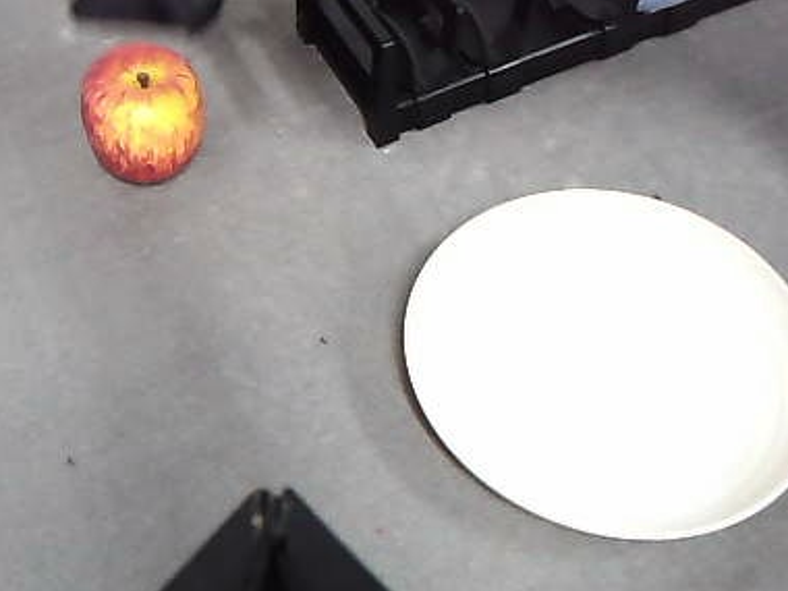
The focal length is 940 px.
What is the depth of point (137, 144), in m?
0.53
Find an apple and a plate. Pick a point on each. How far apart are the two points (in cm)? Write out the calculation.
Apple: at (144, 113), depth: about 52.0 cm
Plate: at (614, 361), depth: about 47.9 cm
Gap across the image: about 28.0 cm
Depth gap = 52.0 - 47.9 = 4.1 cm
Total distance = sqrt(gap across the image^2 + depth gap^2) = sqrt(28.0^2 + 4.1^2) = 28.3 cm
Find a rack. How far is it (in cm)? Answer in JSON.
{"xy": [438, 38], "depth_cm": 59.7}
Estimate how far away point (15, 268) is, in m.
0.54
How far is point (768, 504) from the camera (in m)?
0.44
